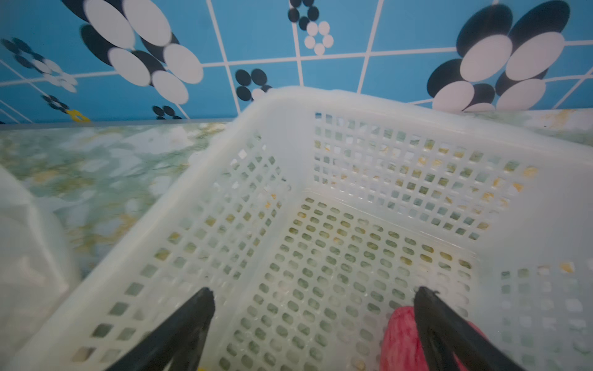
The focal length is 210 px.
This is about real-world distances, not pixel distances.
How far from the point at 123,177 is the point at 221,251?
233mm

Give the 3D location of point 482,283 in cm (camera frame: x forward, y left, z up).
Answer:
(17.8, -14.5, -8.4)

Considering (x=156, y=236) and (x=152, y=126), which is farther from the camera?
(x=152, y=126)

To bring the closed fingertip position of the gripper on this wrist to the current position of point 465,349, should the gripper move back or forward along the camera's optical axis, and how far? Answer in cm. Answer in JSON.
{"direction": "back", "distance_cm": 3.1}

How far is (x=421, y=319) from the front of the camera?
88 mm

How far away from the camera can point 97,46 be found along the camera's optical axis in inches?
11.93

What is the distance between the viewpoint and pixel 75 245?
9.60 inches

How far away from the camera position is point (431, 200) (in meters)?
0.190

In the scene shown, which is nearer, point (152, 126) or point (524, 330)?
point (524, 330)

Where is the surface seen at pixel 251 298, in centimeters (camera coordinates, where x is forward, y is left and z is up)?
(19.0, 5.6, -10.3)

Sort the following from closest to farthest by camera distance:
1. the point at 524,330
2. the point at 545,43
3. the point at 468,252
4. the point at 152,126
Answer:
the point at 524,330 < the point at 468,252 < the point at 545,43 < the point at 152,126

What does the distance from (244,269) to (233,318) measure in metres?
0.038

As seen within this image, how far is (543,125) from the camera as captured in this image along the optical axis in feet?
0.874

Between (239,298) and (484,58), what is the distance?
1.286 ft

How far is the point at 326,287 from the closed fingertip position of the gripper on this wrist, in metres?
0.102

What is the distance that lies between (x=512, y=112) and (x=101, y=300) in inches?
19.54

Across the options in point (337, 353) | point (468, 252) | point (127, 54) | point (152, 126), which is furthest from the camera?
point (152, 126)

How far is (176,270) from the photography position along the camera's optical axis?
0.149m

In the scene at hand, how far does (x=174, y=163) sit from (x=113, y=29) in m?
0.187

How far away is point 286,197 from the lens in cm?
23.2

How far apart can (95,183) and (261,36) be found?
303mm

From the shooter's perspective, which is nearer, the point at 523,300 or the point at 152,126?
the point at 523,300

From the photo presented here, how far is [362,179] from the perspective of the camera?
0.208m

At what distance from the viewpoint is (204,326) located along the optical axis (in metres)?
0.088

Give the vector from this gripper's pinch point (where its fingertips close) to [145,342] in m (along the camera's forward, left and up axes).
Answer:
(-0.035, 0.047, 0.006)

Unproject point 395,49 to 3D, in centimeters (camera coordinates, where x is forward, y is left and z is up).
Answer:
(27.1, -10.7, 16.0)

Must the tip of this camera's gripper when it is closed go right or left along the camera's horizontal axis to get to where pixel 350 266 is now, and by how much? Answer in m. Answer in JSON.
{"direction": "right", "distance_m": 0.036}
